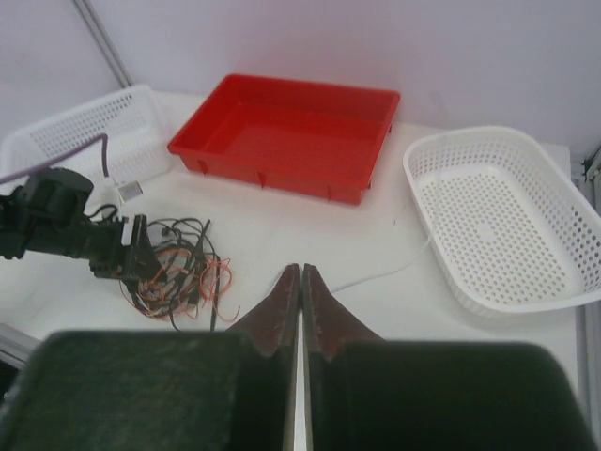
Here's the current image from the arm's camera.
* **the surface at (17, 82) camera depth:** 835 millimeters
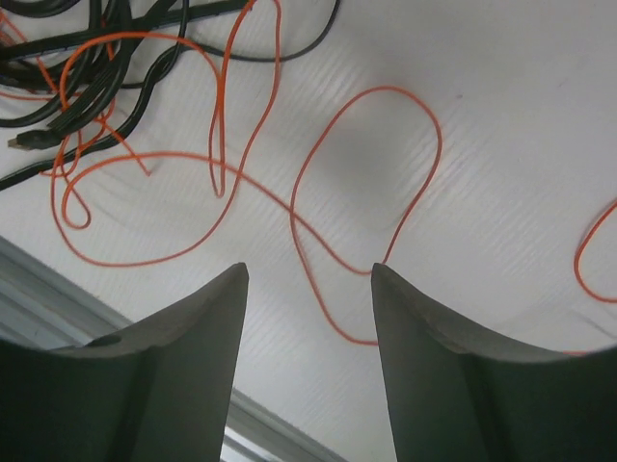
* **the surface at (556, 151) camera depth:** 204 millimeters
